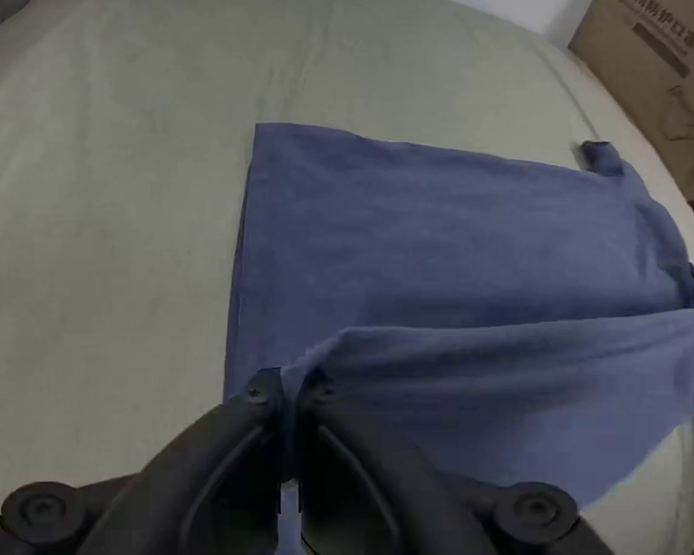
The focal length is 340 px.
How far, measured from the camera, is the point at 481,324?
0.231 metres

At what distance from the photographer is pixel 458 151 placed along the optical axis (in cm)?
31.3

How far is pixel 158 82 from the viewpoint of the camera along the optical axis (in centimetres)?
26.4

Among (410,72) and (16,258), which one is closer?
(16,258)

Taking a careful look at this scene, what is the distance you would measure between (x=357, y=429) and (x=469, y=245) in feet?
0.691

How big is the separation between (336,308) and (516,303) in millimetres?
141

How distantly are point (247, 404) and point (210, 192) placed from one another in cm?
18.1

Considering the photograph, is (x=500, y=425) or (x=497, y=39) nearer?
(x=500, y=425)

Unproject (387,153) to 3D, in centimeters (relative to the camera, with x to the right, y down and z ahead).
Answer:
(3.7, -10.6, 28.3)

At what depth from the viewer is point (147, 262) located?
0.626 ft

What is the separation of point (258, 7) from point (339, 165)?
13.71 inches

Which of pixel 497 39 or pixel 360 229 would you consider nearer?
pixel 360 229

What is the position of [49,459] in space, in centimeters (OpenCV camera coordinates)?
(-15.3, 11.1, 12.4)

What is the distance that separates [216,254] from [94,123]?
18.4 cm

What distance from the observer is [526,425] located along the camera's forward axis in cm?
21.3

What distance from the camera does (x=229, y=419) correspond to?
0.080m

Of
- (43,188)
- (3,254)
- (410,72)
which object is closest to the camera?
(3,254)

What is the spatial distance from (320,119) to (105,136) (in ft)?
0.636

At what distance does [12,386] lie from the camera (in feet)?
0.428

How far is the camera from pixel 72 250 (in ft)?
0.581

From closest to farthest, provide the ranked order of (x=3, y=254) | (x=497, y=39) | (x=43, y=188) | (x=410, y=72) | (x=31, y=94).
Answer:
(x=3, y=254) → (x=43, y=188) → (x=31, y=94) → (x=410, y=72) → (x=497, y=39)

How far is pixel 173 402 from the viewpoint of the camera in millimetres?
162

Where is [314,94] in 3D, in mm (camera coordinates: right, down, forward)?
(-28, -180, 305)
